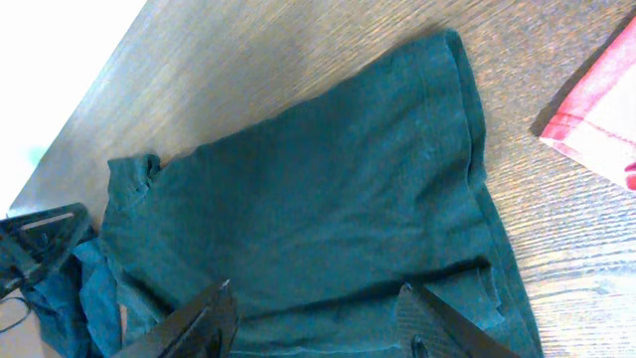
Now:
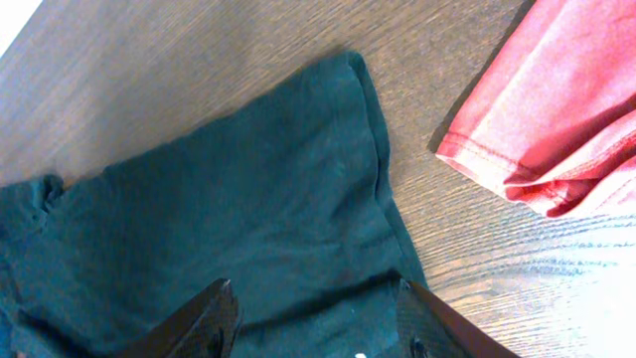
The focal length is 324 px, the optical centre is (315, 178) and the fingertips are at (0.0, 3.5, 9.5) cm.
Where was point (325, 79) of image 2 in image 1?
[417, 58]
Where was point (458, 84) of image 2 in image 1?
[573, 60]
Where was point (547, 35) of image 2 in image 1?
out of view
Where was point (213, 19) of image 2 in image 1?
[302, 4]
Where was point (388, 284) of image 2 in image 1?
[476, 272]
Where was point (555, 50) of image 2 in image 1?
out of view
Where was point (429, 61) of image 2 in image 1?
[538, 36]
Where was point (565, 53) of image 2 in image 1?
out of view
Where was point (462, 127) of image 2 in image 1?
[575, 108]
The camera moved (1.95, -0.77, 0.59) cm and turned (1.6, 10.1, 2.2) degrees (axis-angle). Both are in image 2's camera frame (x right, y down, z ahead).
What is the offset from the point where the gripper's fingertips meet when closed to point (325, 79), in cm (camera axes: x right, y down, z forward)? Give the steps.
In image 1: (417, 58)
Lens distortion: small
Without the rotation = (417, 58) rotated by (-1.6, -10.1, -2.2) degrees = (352, 70)
Disparity in x = 352 - 325 = 27 px
Pixels from centre = 352 - 315 = 37 px
Depth = (focal length * move right - pixels from centre * move ahead) / disparity = (324 * 1.95 - 37 * 0.59) / 27 = (631.8 - 21.83) / 27 = 609.97 / 27 = 22.6 cm
Right of the camera = (x - centre x) * depth / focal length = (325 - 315) * 22.6 / 324 = 0.7 cm
Down from the camera = (y - centre y) * depth / focal length = (79 - 178) * 22.6 / 324 = -6.9 cm
Offset = (right, down, depth) - fingertips = (0.7, -6.9, 22.6) - (0.0, 3.5, 9.5) = (0.7, -10.4, 13.1) cm
Between the fingers? no
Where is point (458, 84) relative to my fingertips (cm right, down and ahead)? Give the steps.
In image 1: (573, 60)
Lens distortion: small
Without the rotation = (573, 60) rotated by (-1.6, -10.1, -2.2) degrees = (485, 75)
Disparity in x = 485 - 458 = 27 px
Pixels from centre = 485 - 315 = 170 px
Depth = (focal length * move right - pixels from centre * move ahead) / disparity = (324 * 1.95 - 170 * 0.59) / 27 = (631.8 - 100.3) / 27 = 531.5 / 27 = 19.7 cm
Right of the camera = (x - centre x) * depth / focal length = (458 - 315) * 19.7 / 324 = 8.7 cm
Down from the camera = (y - centre y) * depth / focal length = (84 - 178) * 19.7 / 324 = -5.7 cm
Offset = (right, down, depth) - fingertips = (8.7, -5.7, 19.7) - (0.0, 3.5, 9.5) = (8.7, -9.2, 10.2) cm
Between the fingers? no
